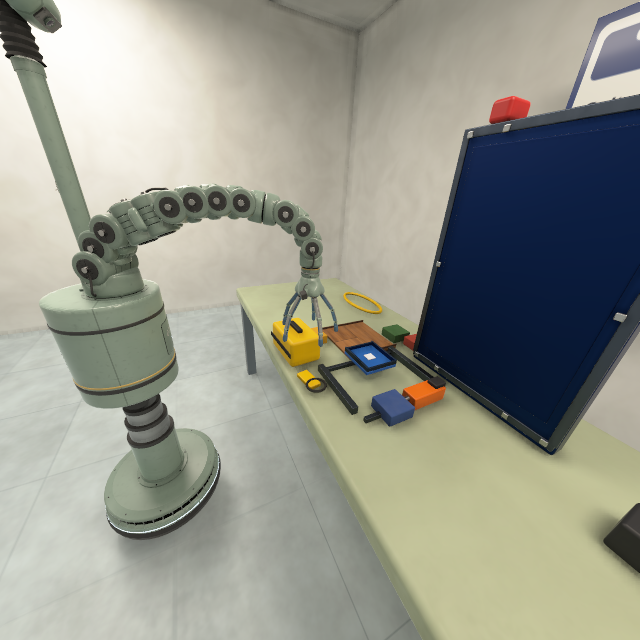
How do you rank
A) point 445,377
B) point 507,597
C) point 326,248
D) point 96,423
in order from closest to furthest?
point 507,597, point 445,377, point 96,423, point 326,248

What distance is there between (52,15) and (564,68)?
7.466 ft

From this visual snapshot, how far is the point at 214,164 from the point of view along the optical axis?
2742 millimetres

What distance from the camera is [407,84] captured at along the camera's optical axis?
7.801ft

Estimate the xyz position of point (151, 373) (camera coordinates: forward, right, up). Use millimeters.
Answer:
(841, -550, -175)

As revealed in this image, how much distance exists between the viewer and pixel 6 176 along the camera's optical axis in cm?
215.3

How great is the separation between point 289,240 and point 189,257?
124.1cm

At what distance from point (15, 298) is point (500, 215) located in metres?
3.88

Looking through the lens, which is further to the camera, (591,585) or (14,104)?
(14,104)

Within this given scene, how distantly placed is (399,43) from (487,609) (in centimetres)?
365.4

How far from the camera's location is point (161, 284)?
2.99 m

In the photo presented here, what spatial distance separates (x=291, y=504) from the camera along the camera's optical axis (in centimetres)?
127.9

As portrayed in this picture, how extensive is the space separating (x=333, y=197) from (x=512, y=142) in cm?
301.8

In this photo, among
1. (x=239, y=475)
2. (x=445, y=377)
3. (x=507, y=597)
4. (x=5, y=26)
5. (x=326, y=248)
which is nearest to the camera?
(x=507, y=597)

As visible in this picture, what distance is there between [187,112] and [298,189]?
1.30m

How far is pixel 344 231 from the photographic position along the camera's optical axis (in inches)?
146.01

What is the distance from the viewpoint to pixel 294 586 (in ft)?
3.32

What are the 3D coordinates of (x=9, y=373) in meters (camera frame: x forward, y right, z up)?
(2.054, -2.474, -0.426)

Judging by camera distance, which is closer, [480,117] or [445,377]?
[445,377]

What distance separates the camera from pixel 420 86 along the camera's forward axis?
226.2 centimetres

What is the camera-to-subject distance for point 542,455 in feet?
2.44

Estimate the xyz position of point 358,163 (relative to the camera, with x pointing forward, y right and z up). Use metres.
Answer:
(3.188, 0.476, 1.935)

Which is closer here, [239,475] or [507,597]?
[507,597]
